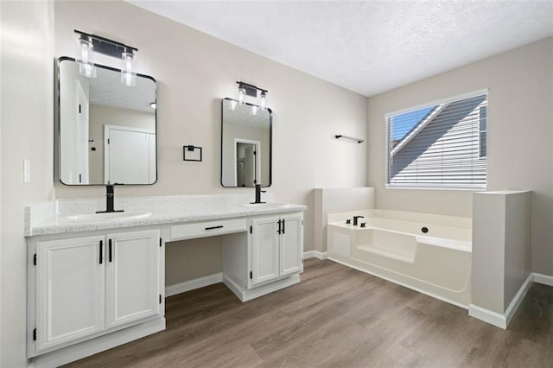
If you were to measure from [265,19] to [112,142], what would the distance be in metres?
1.83

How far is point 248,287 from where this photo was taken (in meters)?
2.14

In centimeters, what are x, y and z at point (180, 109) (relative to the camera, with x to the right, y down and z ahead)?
(-97, -75, 232)

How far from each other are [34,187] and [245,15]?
2.17 m

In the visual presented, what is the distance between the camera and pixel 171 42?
2279 millimetres

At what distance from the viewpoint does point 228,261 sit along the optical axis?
248cm

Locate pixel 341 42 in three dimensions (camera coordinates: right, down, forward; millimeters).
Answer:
(741, -1604, 2629)

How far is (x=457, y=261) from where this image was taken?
6.96 feet

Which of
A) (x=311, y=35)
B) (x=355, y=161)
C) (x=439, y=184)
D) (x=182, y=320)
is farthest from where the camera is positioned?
(x=355, y=161)

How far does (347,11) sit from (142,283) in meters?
2.85

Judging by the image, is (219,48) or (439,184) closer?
(219,48)

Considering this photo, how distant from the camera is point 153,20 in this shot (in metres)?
2.19

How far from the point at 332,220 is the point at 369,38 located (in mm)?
2334

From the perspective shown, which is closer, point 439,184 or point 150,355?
point 150,355

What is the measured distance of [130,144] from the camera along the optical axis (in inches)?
81.5

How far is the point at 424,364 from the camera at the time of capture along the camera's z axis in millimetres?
1424

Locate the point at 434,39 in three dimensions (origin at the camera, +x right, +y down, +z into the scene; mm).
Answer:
(1729, -1587, 2539)

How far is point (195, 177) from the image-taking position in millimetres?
2418

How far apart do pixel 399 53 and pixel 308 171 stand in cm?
184

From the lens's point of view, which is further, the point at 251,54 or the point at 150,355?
the point at 251,54

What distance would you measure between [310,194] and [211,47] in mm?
2231

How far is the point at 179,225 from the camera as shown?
1772mm

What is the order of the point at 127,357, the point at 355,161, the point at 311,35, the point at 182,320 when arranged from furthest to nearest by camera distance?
the point at 355,161, the point at 311,35, the point at 182,320, the point at 127,357
